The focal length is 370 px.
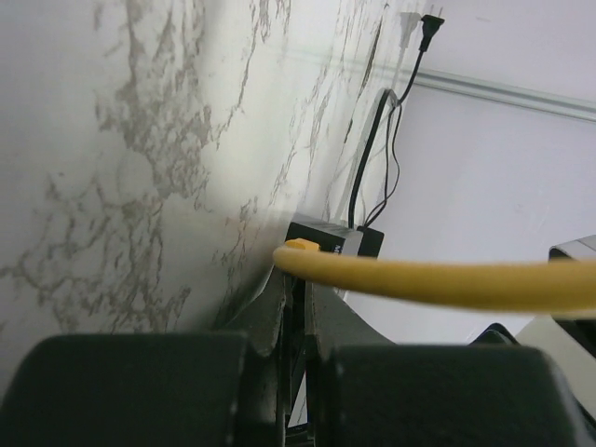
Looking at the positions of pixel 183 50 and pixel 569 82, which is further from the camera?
pixel 569 82

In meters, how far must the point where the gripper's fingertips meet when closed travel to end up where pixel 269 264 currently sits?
0.01

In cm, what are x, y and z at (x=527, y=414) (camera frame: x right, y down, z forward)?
(1.9, 1.6, 3.0)

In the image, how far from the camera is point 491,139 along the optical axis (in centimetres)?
73.5

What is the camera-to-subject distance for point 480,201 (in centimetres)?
74.0

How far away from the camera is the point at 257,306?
0.10 meters

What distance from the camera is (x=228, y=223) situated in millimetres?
101

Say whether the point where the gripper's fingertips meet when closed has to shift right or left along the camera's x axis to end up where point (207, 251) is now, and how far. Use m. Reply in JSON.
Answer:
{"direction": "left", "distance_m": 0.023}

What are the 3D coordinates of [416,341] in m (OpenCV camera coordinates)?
(0.242, 0.248, 0.777)

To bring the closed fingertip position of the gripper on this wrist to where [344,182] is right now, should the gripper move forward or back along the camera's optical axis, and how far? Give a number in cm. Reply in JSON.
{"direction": "forward", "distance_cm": 11.6}

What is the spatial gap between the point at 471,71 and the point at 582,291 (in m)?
0.76

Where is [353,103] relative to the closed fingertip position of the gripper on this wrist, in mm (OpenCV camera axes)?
(31, -90, 67)

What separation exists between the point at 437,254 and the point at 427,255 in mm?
19

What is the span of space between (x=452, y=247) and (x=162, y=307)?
75.4 cm

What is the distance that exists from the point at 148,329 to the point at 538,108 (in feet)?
2.75

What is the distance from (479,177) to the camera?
740mm

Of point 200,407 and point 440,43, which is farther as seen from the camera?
point 440,43

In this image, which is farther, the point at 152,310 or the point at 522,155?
the point at 522,155

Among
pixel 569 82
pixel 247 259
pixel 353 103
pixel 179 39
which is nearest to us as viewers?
pixel 179 39

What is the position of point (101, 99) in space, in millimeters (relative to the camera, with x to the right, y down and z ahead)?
(-28, -17, 50)

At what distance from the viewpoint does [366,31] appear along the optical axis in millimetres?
192

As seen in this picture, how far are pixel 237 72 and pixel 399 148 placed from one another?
740 millimetres

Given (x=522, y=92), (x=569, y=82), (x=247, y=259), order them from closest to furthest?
1. (x=247, y=259)
2. (x=569, y=82)
3. (x=522, y=92)

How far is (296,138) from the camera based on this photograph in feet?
0.44

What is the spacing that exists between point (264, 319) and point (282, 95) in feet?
0.22

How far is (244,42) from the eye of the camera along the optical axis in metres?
0.08

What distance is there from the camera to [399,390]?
0.03 m
